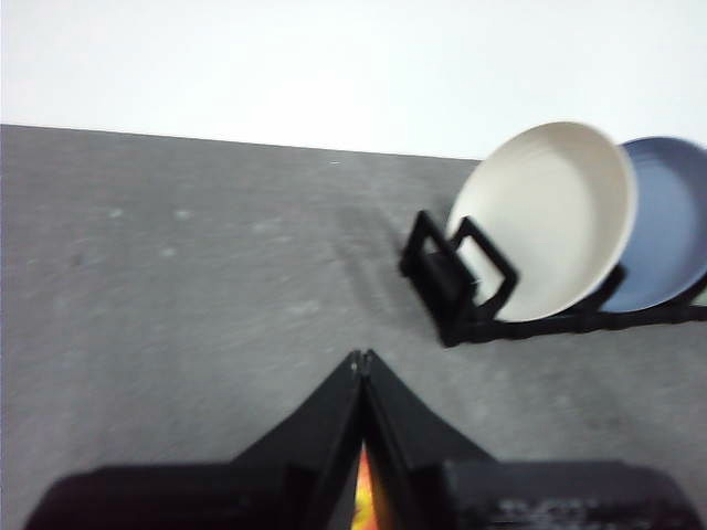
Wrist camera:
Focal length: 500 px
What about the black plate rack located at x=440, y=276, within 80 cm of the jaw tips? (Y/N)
Y
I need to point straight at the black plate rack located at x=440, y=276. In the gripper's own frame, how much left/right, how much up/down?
7.7 cm right, 11.1 cm down
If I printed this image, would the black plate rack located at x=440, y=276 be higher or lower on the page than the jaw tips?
higher
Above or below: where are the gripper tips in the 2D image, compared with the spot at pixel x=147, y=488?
above
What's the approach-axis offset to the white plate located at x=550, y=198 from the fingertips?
38.8 cm
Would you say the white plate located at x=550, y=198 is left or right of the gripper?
right
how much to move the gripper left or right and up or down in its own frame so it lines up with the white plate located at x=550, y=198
19.2 cm right, 4.3 cm down
